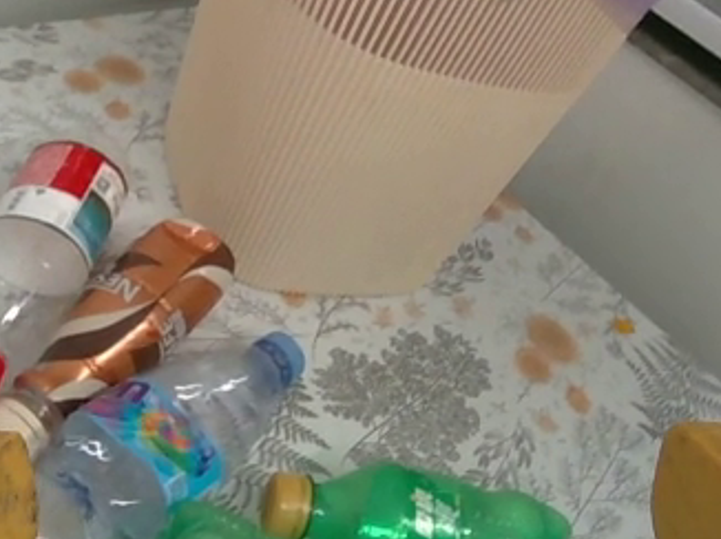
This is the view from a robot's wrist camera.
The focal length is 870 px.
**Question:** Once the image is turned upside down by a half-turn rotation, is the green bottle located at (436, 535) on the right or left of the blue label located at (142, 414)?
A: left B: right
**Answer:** A: left

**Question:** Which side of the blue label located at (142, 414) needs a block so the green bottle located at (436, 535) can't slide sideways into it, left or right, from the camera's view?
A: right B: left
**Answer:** A: right

